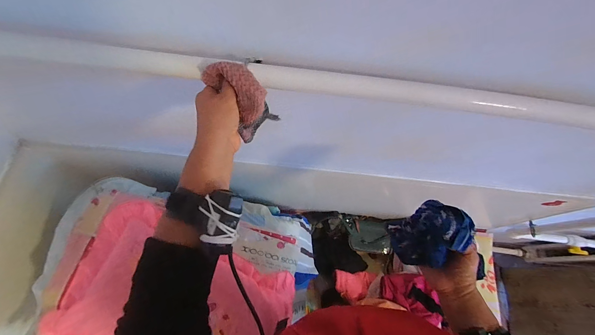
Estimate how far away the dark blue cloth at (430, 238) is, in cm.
45.8
